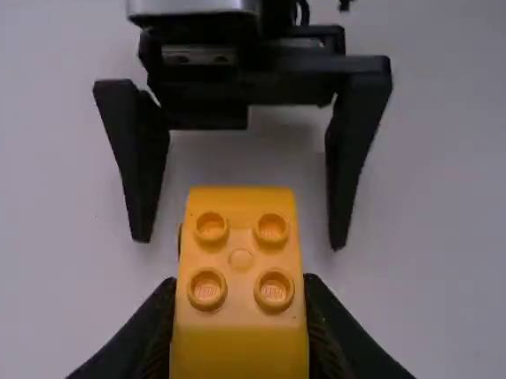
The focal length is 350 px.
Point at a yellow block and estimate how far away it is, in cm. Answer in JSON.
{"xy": [241, 344], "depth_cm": 7.7}
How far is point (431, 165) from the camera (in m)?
0.22
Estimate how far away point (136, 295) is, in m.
0.18
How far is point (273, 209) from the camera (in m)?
0.10
